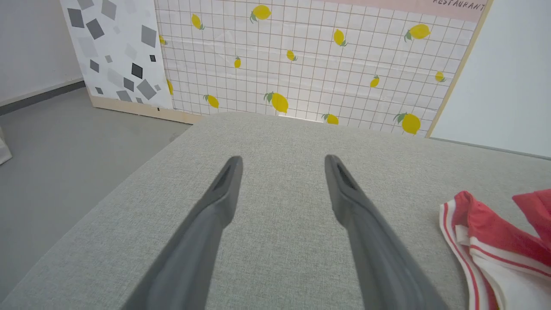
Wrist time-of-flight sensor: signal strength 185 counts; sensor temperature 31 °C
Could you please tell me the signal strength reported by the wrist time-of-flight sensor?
185 counts
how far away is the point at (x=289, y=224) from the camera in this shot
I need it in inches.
9.4 inches
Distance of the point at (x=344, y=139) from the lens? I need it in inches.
16.1 inches
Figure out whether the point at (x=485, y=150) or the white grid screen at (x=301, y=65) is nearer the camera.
The point at (x=485, y=150)
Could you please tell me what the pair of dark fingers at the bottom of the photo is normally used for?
Gripping and picking up objects
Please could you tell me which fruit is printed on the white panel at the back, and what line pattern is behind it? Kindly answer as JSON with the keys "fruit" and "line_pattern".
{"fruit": "lemon", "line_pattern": "grid"}
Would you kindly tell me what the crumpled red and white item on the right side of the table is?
It is a piece of cloth with red and white areas and stripes.
